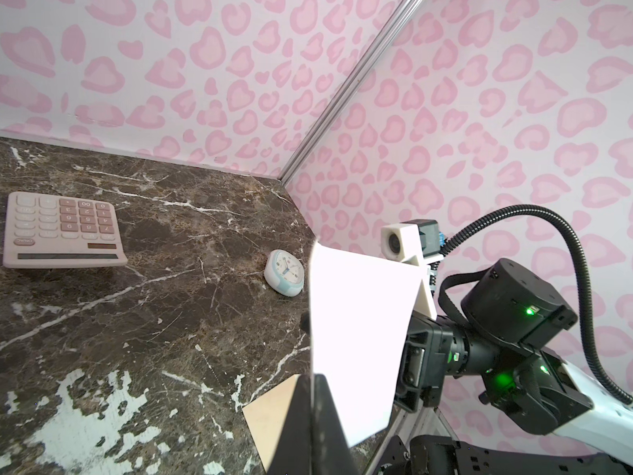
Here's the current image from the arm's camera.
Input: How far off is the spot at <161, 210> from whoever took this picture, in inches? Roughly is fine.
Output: 20 in
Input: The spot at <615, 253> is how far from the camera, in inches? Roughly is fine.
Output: 21 in
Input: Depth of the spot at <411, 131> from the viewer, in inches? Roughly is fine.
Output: 29 in
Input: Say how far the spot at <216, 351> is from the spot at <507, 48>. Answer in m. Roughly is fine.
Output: 0.84 m
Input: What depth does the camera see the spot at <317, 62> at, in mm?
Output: 688 mm
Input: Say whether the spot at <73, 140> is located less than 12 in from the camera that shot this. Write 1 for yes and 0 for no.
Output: 0
